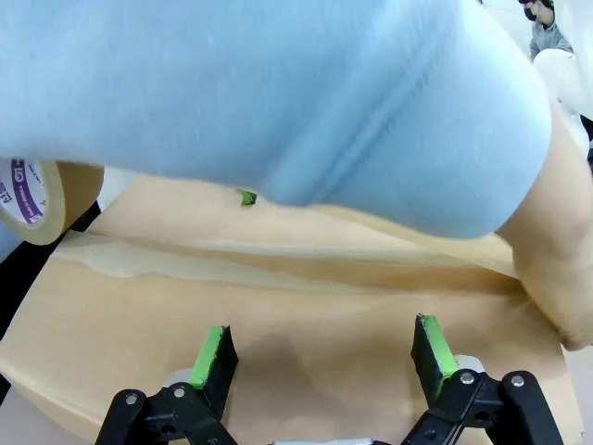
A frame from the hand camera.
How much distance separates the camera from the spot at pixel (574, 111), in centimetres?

Approximately 45.8 centimetres.

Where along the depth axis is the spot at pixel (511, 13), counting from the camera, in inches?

Maybe 85.6 inches.

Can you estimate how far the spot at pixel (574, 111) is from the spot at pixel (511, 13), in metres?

Best guess: 2.911 metres.

